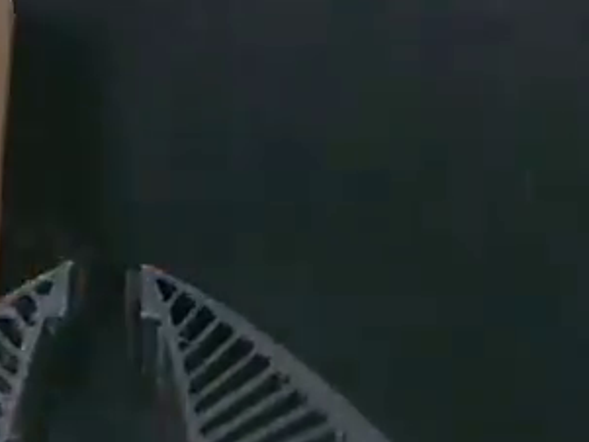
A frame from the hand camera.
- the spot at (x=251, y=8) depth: 27.3 cm
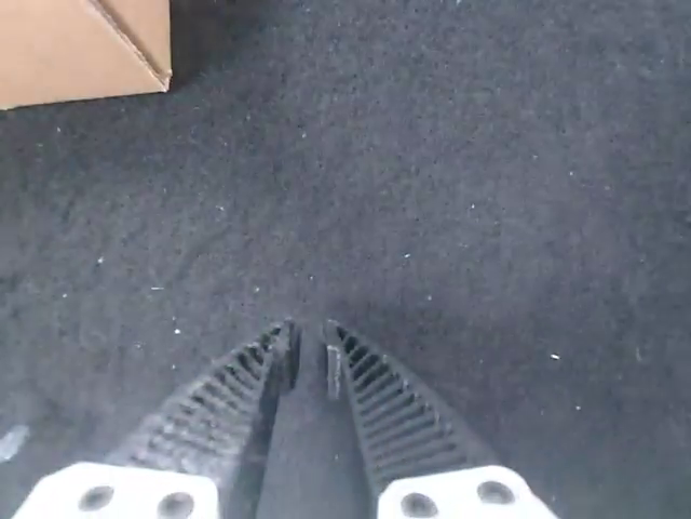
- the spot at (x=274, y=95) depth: 15.4 cm
